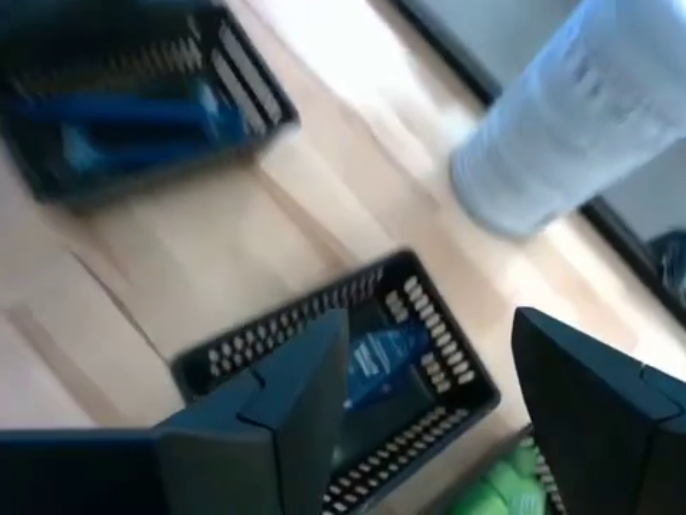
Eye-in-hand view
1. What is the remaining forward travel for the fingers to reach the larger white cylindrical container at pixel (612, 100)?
18.7 centimeters
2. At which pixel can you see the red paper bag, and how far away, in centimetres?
There isn't a red paper bag in this view.
